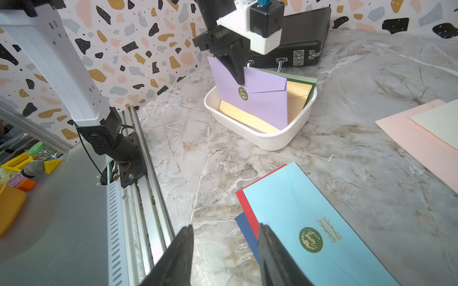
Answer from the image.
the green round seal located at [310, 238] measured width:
2.9 cm
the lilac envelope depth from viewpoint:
31.1 cm
